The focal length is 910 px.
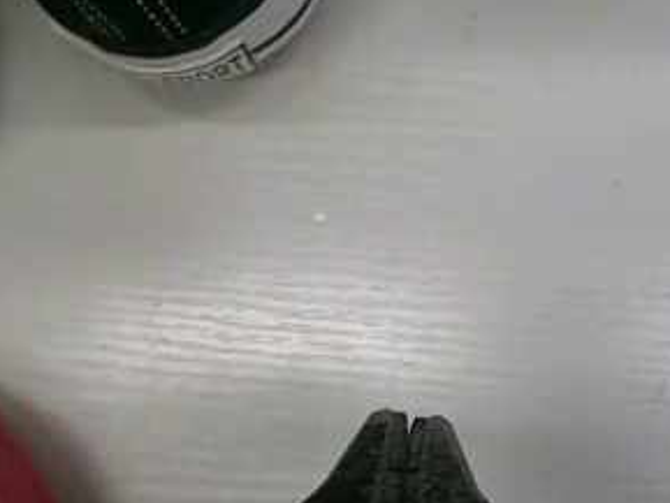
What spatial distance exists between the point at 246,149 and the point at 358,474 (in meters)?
0.119

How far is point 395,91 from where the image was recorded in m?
0.213

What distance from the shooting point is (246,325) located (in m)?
0.210

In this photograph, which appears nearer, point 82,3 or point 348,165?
point 82,3

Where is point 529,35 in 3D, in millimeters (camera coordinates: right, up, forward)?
(45, 49, 209)

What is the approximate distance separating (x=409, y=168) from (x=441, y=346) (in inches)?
1.63

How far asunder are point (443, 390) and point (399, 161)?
0.053m

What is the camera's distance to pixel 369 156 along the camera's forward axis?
0.211 m

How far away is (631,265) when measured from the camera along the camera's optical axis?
7.69 inches

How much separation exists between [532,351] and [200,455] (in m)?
0.078

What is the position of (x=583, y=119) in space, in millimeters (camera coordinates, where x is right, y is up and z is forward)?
(56, 30, 203)

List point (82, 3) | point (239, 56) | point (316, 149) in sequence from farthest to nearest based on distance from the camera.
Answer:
1. point (316, 149)
2. point (239, 56)
3. point (82, 3)

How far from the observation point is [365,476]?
4.35 inches

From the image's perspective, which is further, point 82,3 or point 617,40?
point 617,40

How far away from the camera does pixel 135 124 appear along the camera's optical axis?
22.3 centimetres

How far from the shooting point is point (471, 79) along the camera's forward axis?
21.0 centimetres

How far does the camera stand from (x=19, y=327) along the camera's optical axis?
0.722 feet

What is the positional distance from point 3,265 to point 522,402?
0.125 m

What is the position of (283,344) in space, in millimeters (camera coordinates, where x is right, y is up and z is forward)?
(-11, -21, 207)

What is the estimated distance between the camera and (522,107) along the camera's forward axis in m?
0.206

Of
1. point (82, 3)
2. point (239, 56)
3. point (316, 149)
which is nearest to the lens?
point (82, 3)

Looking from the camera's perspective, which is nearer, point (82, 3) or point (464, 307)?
point (82, 3)

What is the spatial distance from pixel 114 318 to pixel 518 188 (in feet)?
0.319
